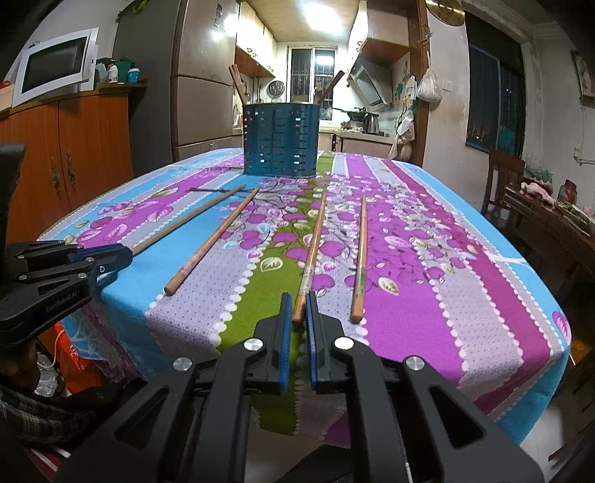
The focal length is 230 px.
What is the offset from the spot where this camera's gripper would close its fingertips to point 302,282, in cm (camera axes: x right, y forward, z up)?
(0.2, 2.7, 1.1)

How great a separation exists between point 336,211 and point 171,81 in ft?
3.407

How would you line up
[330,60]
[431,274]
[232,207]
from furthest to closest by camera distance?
1. [330,60]
2. [232,207]
3. [431,274]

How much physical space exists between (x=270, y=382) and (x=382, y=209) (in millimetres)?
275

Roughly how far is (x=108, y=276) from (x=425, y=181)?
24.74 inches

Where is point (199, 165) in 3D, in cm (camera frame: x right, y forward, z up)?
(-26.8, 54.4, 21.7)

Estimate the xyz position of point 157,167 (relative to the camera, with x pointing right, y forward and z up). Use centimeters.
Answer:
(-70.7, 93.2, 39.0)

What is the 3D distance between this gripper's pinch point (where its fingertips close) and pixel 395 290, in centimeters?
7.4

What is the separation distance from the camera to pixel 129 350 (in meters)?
0.145

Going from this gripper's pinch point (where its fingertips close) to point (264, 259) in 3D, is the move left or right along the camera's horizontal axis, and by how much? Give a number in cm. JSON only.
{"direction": "left", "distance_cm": 2.9}

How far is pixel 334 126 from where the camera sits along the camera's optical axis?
10.555 feet

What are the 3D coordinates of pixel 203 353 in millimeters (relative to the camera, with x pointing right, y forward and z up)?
(-57, 116, -64)

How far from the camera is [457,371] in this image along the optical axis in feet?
0.301

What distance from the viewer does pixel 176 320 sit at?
4.80 inches

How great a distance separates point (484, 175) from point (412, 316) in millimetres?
1963

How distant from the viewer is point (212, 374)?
0.220 ft

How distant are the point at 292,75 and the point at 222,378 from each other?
13.170 feet

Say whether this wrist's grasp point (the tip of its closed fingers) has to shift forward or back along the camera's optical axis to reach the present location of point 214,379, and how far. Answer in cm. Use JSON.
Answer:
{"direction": "back", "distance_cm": 6.5}

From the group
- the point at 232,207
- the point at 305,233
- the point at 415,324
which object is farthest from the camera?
the point at 232,207

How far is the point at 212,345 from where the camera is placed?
0.371 feet

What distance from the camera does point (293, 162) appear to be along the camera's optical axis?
1.297ft

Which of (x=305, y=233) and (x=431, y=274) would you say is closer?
(x=431, y=274)

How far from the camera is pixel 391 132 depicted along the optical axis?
202.7cm

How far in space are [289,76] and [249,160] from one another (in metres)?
3.564

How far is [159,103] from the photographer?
770 mm

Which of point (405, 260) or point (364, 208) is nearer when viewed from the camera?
point (405, 260)
